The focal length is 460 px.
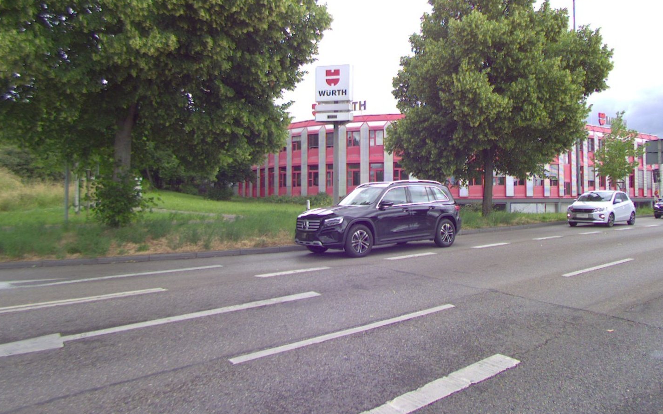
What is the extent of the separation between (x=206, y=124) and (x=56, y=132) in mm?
3801

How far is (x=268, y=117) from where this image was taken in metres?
13.1

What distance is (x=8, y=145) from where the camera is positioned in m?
11.8

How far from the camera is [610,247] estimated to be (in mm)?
10930

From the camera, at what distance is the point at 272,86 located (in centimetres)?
1173

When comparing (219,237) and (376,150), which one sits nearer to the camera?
(219,237)

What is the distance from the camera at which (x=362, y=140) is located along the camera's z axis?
1578 inches

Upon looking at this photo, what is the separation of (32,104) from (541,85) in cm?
1610

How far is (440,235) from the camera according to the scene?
11554 millimetres

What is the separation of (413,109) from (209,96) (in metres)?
9.90

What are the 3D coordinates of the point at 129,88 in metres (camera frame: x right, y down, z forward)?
(-4.85, -2.75, 11.23)

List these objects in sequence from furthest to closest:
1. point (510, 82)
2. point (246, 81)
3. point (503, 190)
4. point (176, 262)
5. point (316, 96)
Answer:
point (503, 190) > point (316, 96) > point (510, 82) > point (246, 81) > point (176, 262)

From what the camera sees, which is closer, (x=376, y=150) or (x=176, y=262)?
(x=176, y=262)

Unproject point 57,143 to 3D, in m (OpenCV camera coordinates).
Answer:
(-6.75, -1.52, 11.71)

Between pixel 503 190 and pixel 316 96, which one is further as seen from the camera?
pixel 503 190

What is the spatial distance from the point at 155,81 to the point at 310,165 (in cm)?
3526

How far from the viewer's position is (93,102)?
11.8 meters

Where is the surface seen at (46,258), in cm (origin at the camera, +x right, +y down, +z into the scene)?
(-601, 103, 1018)

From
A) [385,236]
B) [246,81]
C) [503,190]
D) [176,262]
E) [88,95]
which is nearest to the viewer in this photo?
[176,262]

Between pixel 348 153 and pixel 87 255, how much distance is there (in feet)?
104

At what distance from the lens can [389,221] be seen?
1046 centimetres

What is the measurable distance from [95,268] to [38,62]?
403 cm

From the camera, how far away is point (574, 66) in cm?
1872
